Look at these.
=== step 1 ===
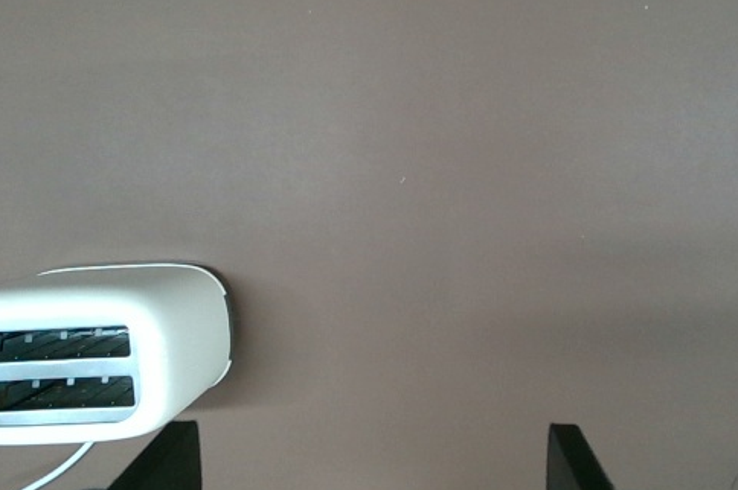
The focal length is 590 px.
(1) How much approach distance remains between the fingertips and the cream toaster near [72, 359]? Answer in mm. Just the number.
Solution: 329
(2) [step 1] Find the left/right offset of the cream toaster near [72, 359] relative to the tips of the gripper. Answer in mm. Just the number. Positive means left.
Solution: 278
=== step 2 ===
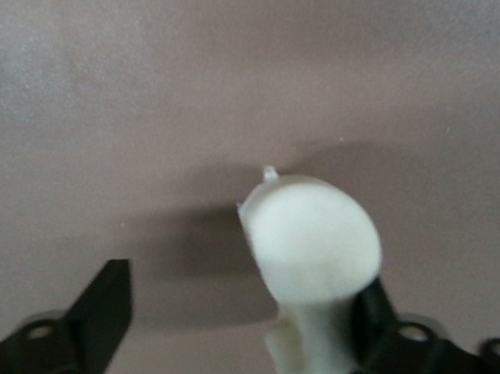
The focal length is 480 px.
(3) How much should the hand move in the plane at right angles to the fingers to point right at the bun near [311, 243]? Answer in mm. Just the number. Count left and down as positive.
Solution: [-22, -30]
